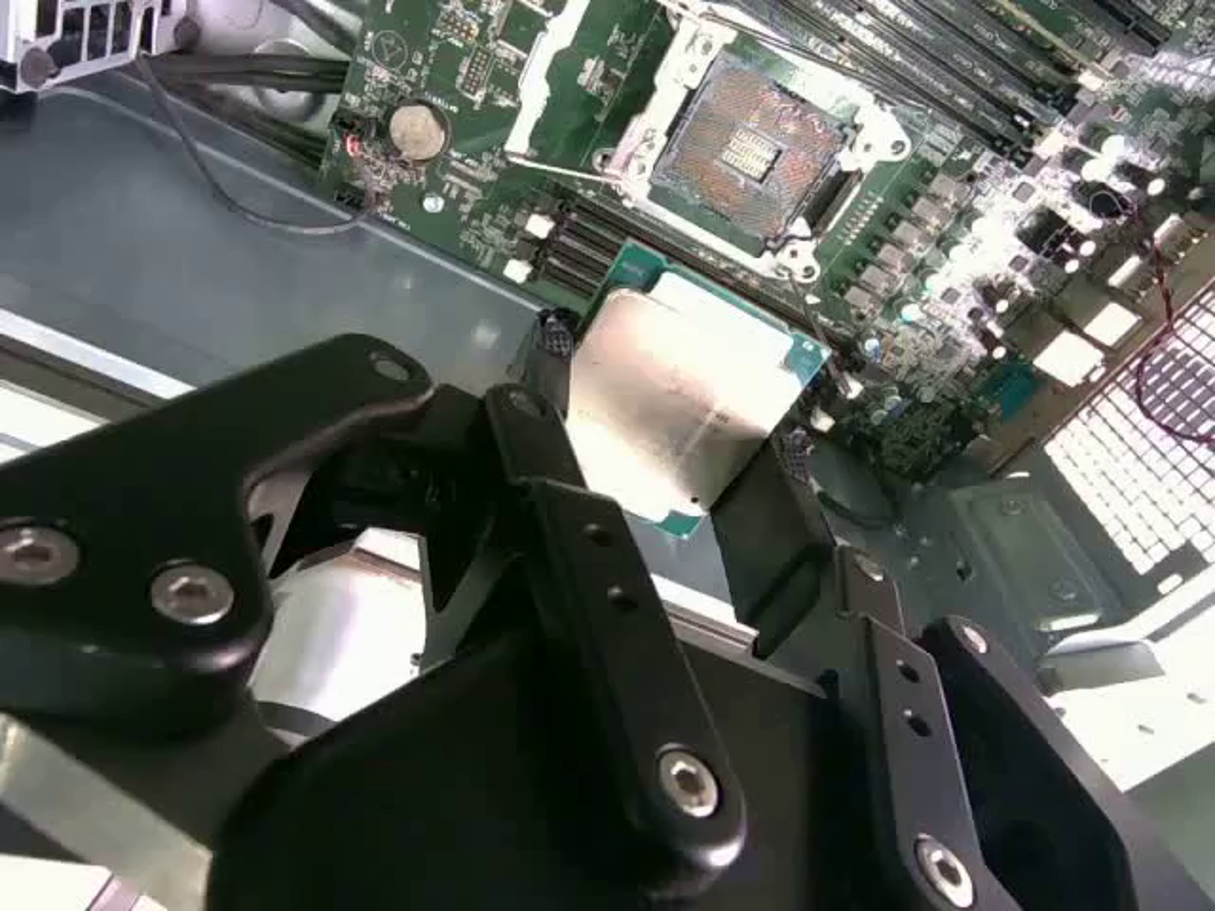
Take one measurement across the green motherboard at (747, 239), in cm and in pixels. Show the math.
Real size: about 29.7 cm
Edge pixels: (420, 239), (1193, 239)
Apparent size = 1193 - 420 = 773 px
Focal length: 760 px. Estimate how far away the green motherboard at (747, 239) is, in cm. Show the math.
Depth = focal length * real size / apparent size = 760 * 29.7 / 773 = 29.2 cm
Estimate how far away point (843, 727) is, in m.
0.09
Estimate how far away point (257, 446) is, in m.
0.08
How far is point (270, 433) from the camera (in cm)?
8.5
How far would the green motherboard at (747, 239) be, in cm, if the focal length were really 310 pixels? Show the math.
Depth = focal length * real size / apparent size = 310 * 29.7 / 773 = 11.9 cm
